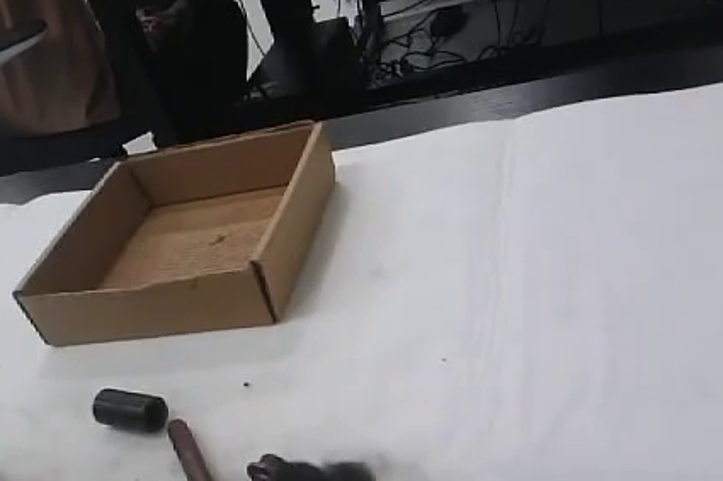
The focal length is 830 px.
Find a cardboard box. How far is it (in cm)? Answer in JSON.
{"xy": [191, 238], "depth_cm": 54.6}
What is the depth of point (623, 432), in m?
0.325
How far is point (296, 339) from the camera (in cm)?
42.9
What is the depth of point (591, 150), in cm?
50.1
